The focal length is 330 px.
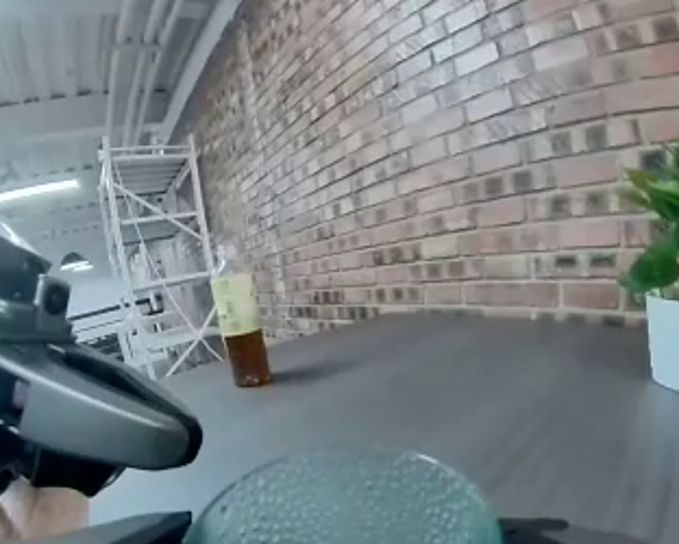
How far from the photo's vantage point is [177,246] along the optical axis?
9.607 feet

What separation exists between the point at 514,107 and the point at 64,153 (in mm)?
4596

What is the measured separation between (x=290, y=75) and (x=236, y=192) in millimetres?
737

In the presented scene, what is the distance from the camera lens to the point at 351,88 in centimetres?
101.4

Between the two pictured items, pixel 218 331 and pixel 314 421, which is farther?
pixel 218 331

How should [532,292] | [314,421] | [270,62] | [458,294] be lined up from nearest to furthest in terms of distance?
[314,421] → [532,292] → [458,294] → [270,62]

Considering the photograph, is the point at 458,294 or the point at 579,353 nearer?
the point at 579,353

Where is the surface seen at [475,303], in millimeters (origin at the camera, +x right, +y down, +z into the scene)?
(332, 67, 769)

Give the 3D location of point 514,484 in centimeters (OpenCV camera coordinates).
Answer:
(12.3, 13.8, 17.5)

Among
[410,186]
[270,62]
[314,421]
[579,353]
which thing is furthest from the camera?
[270,62]

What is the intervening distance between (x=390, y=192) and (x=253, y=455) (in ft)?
2.69

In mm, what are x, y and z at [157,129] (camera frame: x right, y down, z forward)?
(-1750, -1480, 3021)

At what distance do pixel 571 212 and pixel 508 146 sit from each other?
193mm

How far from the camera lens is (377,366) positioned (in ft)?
1.58

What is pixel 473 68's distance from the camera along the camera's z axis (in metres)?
0.70

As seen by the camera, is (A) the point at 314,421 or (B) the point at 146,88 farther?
(B) the point at 146,88

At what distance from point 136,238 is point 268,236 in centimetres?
144.9

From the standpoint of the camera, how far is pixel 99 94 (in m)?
2.64

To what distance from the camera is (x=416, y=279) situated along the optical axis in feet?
2.97

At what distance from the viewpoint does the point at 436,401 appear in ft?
1.08

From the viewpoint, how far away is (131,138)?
293.4 cm

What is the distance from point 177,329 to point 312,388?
254.9 cm

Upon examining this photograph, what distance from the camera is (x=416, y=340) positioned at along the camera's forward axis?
0.60 meters
